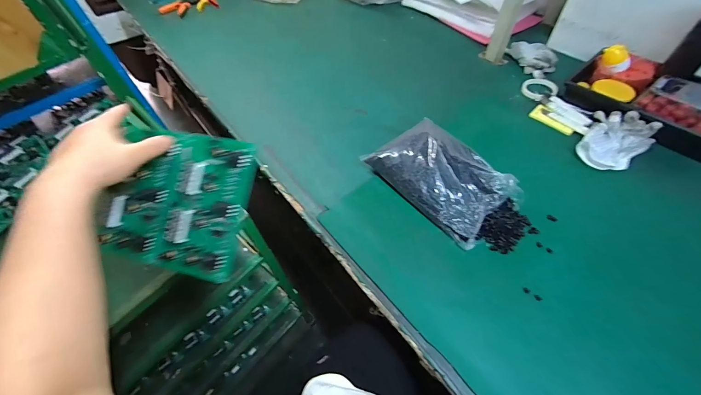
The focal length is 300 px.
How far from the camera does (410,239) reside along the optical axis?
60.4 cm

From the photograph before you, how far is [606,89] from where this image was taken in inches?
31.36

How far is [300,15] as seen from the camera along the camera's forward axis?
1286 millimetres

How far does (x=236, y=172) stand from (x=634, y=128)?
889 mm

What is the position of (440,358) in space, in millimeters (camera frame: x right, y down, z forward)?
(144, 256, 472)

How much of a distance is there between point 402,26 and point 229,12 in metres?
0.764

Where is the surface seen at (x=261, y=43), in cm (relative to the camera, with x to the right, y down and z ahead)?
(-37.1, -64.4, 123.3)

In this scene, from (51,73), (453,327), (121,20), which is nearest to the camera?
(453,327)

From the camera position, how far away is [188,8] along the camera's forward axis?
1.320 metres

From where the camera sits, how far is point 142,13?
130.7 centimetres

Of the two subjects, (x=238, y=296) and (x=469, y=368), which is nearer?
(x=469, y=368)

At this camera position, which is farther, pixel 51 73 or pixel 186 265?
pixel 51 73

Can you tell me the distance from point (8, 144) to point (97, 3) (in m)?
1.360

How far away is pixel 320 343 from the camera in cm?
110.6

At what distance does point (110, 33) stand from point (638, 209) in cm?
263.6

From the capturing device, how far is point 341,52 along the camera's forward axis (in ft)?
3.854

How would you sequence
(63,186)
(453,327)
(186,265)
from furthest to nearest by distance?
1. (453,327)
2. (186,265)
3. (63,186)

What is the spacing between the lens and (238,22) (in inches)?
50.15

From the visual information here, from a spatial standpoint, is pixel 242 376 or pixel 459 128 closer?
pixel 242 376

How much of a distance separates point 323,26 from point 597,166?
1088mm

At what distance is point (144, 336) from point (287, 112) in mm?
737

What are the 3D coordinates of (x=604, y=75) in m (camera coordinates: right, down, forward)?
(0.680, -0.325, 0.791)

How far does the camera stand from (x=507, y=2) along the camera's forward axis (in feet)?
2.766
